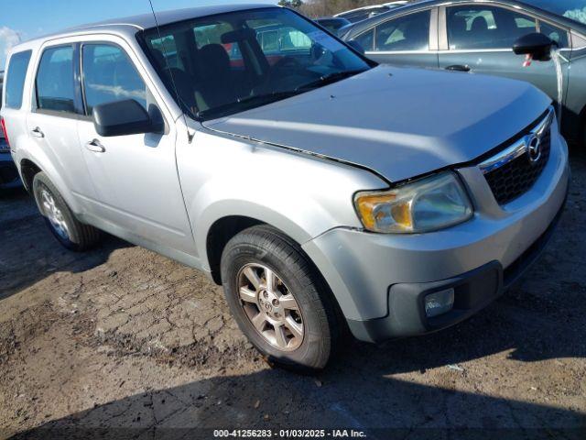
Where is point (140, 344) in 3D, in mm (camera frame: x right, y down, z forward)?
(-945, 769, 3199)

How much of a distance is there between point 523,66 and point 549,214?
285 cm

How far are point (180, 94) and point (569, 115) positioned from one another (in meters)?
3.60

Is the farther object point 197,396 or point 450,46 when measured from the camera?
point 450,46

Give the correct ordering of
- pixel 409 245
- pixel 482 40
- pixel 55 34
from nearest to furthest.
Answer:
pixel 409 245 → pixel 55 34 → pixel 482 40

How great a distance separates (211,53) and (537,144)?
6.33ft

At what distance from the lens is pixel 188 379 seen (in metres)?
2.80

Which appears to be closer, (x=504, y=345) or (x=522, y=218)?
(x=522, y=218)

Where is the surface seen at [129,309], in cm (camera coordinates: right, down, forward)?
(-115, 63, 362)

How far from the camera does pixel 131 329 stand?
3.37 m

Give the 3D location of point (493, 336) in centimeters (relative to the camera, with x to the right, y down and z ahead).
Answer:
(106, 62, 273)

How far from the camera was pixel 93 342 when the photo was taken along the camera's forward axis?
10.8ft

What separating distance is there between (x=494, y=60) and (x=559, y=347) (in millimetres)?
3315

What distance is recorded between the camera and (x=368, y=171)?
205 centimetres

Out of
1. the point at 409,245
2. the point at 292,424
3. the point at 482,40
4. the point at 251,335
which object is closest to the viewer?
the point at 409,245

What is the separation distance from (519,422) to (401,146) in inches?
50.0

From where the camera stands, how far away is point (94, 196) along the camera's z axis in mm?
3703

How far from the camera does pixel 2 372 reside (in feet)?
10.4

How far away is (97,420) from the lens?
2.62 meters

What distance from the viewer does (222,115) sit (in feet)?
9.28

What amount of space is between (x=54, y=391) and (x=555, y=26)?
502cm

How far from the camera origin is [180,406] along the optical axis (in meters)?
2.62

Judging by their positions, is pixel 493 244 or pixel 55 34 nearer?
pixel 493 244
